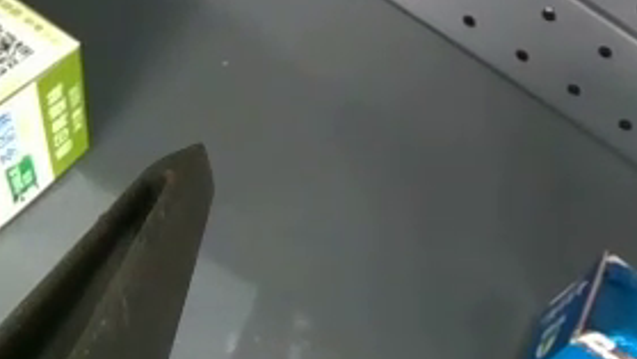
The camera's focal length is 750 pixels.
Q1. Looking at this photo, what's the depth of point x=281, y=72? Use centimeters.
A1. 27.9 centimeters

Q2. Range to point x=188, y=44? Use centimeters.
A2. 27.7 centimeters

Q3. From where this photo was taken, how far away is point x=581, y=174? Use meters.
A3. 0.281 meters

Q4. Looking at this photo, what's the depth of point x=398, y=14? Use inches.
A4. 11.9 inches

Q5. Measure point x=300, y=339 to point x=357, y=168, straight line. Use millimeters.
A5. 66 millimeters

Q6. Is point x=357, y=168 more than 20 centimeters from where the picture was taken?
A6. yep

